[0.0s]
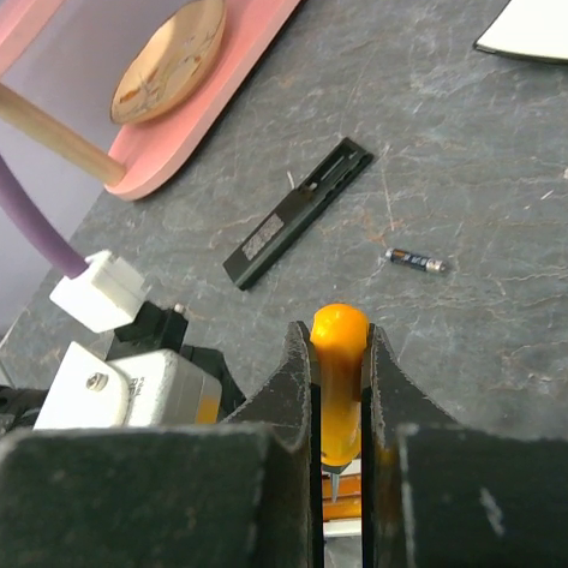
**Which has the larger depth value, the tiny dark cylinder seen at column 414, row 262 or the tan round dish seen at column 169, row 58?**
Of the tiny dark cylinder seen at column 414, row 262 and the tan round dish seen at column 169, row 58, the more remote from the camera is the tan round dish.

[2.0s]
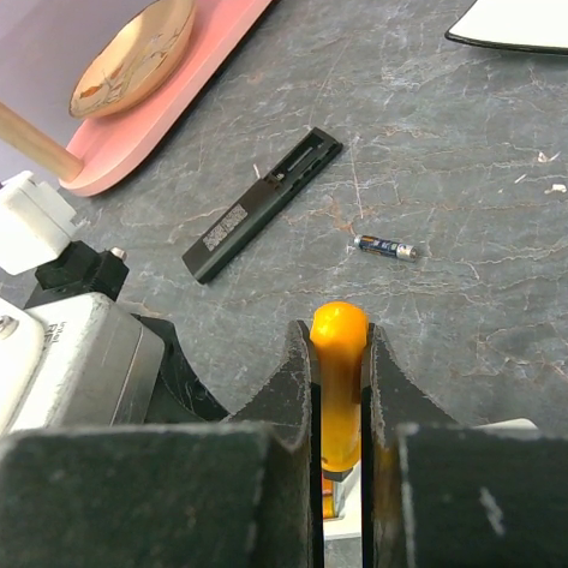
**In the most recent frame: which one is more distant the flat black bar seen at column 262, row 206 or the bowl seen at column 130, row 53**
Between the flat black bar seen at column 262, row 206 and the bowl seen at column 130, row 53, the greater distance from the camera belongs to the bowl.

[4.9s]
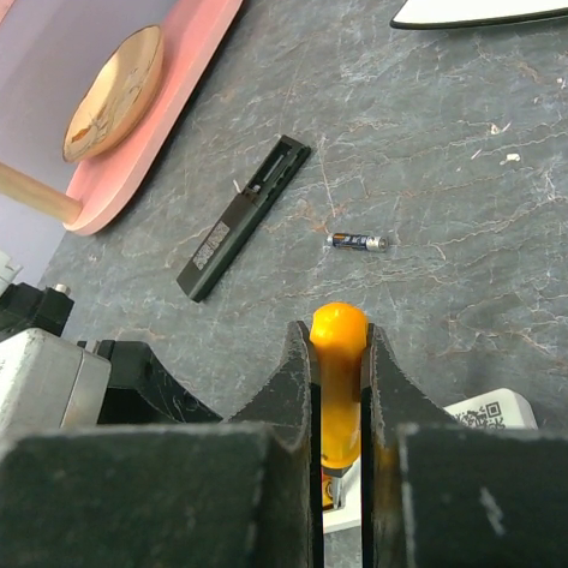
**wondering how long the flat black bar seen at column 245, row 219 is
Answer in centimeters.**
The longest visible dimension of the flat black bar seen at column 245, row 219 is 14.8 cm.

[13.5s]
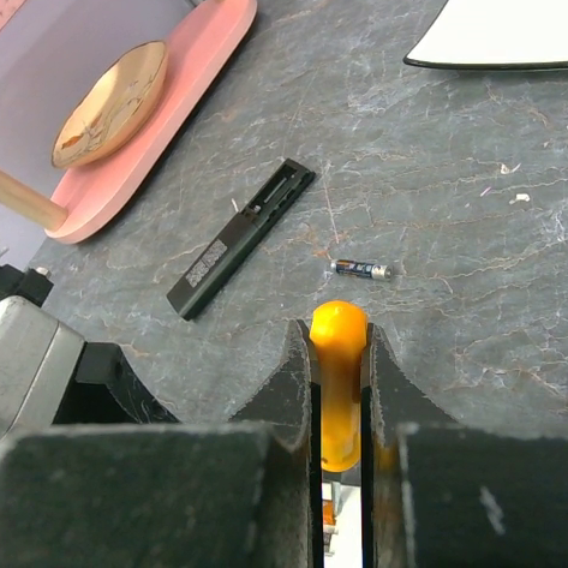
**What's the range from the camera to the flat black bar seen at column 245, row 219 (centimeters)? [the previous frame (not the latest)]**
The image puts the flat black bar seen at column 245, row 219 at a depth of 36.3 cm.

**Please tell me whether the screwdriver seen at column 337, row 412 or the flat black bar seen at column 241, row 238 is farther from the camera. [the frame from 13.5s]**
Comparing the flat black bar seen at column 241, row 238 and the screwdriver seen at column 337, row 412, the more distant object is the flat black bar.

